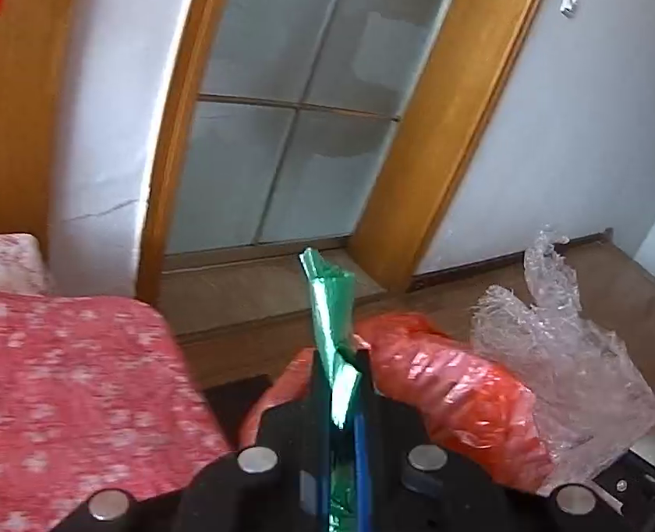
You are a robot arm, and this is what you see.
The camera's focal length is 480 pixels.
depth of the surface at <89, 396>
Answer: 25.4cm
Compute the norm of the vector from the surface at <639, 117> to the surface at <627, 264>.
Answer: 149.3cm
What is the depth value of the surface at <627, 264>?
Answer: 339.7cm
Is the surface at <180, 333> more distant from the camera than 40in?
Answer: yep
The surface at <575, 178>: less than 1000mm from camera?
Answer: nope
